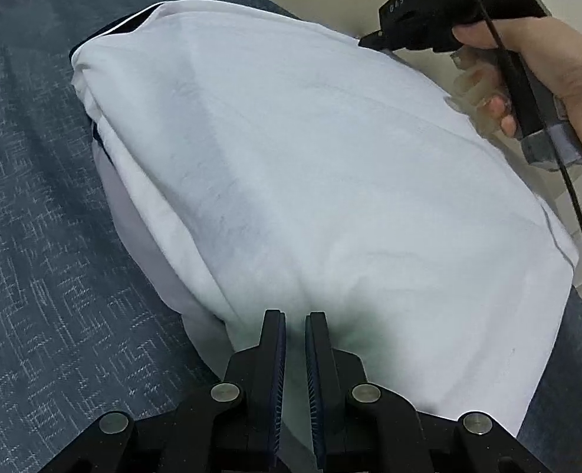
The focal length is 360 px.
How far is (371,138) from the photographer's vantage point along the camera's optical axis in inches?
6.90

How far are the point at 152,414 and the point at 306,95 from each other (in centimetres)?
19.7

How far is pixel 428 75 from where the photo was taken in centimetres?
41.0

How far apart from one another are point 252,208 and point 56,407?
0.533 feet

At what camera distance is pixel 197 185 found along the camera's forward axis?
149 mm

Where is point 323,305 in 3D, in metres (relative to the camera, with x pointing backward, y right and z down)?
(-0.122, 0.011, 0.024)

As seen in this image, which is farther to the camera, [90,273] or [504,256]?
[90,273]

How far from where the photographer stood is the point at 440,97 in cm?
23.4

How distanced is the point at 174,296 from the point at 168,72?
13.2cm

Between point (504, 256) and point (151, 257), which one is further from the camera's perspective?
point (151, 257)

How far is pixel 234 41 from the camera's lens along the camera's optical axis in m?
0.206

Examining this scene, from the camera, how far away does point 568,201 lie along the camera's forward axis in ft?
1.204

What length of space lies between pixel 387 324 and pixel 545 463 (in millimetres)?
279

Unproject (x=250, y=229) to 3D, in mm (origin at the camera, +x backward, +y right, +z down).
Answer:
(-136, -15, -3)

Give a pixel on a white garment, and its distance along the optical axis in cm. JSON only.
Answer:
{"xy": [304, 153], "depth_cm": 15.9}

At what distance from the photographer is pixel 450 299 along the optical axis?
12.9 centimetres

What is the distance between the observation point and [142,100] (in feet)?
0.572
